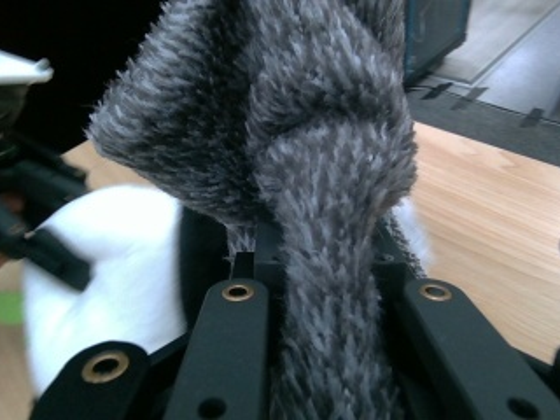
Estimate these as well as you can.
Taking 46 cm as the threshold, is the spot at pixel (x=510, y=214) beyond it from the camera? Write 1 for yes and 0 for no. 0
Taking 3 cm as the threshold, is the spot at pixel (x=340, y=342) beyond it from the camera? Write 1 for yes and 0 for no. 1
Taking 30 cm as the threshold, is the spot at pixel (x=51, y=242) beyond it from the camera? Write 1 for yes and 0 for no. 0
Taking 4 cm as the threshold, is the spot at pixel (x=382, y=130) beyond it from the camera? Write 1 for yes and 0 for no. 1
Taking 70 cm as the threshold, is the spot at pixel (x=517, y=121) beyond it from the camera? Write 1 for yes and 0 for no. 1
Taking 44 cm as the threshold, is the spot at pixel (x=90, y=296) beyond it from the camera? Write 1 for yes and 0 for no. 0
